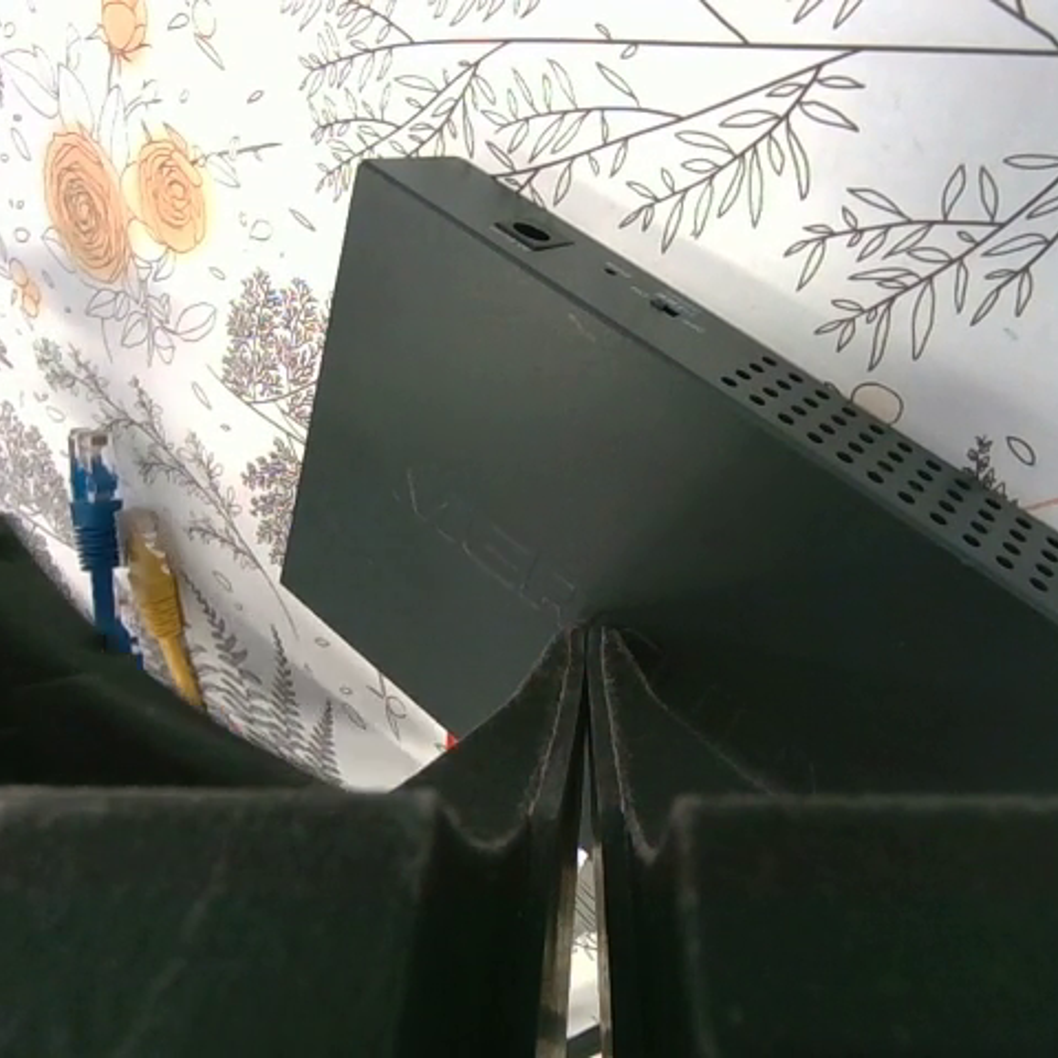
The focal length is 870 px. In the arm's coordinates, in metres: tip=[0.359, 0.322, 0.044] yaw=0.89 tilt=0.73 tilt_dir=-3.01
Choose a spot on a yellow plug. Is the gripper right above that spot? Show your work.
Yellow plug: pixel (150, 578)
Going straight down, the gripper lands at: (668, 588)
Gap right in the image ≈ -0.182 m
Gap up in the image ≈ -0.043 m
Image right, in the arm's axes = (cos(yaw), sin(yaw)) = (cos(0.89), sin(0.89)) = (0.629, 0.777)
Image up, in the arm's axes = (-sin(yaw), cos(yaw)) = (-0.777, 0.629)
Move = gap right * image right + gap up * image up = -0.182 * (0.629, 0.777) + (-0.043) * (-0.777, 0.629) = (-0.081, -0.168) m
Target = tip + move = (0.359, 0.322) + (-0.081, -0.168) = (0.278, 0.154) m
Distance to move = sqrt((-0.081)^2 + (-0.168)^2) = 0.187 m
Lined up (within 0.02 m)? 0.187 >= 0.02, so no
